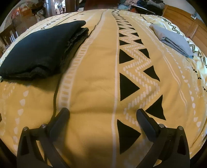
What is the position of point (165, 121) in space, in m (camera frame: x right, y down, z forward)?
(0.096, 0.053, 0.085)

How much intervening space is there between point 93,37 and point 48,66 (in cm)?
16.7

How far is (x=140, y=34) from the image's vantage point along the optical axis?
0.258 m

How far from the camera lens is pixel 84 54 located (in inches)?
5.99

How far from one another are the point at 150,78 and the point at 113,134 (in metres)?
0.112

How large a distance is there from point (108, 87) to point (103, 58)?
63mm

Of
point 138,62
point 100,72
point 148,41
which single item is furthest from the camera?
point 148,41

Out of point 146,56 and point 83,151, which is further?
point 146,56

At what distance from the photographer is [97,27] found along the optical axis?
0.253 meters

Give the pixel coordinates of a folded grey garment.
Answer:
(173,40)

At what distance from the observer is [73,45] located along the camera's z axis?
14.4cm

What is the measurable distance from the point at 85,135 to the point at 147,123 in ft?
0.231

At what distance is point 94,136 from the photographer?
3.04 inches

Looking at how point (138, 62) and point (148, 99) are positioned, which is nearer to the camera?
point (148, 99)

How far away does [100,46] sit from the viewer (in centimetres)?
17.0

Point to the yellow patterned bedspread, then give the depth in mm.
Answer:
(98,80), 118 mm

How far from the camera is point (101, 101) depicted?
100 millimetres

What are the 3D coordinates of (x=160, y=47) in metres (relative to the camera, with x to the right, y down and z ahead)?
(0.215, -0.144, 0.212)

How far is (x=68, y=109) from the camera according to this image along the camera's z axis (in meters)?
0.093
